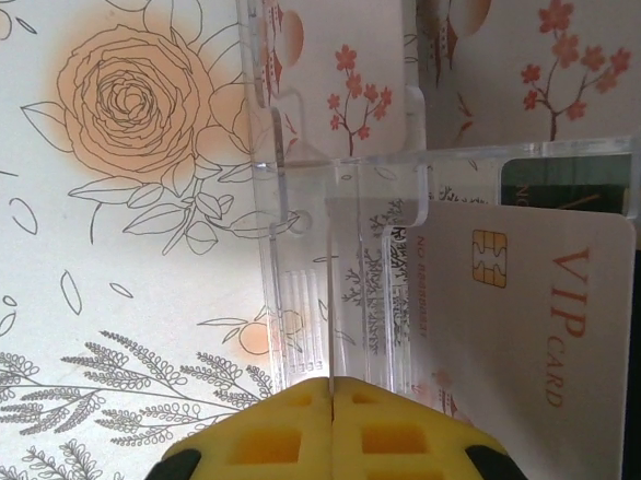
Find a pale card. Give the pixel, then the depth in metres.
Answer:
(531, 336), 0.072 metres

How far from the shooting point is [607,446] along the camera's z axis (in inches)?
2.46

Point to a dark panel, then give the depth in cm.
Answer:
[569, 198], 6.6 cm

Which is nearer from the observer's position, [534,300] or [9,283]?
[534,300]

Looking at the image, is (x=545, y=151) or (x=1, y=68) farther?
(x=1, y=68)

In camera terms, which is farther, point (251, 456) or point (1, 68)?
point (1, 68)

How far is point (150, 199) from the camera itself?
4.83 inches

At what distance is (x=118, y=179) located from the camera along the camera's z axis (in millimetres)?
120

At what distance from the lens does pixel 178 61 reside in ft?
0.386

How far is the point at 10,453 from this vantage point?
0.128 meters

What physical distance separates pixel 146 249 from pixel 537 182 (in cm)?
10.4

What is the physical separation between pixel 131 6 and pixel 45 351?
101mm

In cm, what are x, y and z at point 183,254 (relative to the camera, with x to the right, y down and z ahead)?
(-4.1, 0.4, 12.7)

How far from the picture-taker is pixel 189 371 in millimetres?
133

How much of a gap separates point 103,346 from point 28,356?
0.068 feet

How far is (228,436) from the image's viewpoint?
6.7cm

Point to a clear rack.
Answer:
[302,248]

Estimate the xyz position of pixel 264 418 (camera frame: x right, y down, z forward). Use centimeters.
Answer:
(-1.0, 3.0, 7.3)

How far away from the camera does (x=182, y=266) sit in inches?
5.01

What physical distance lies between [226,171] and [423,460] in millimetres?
93
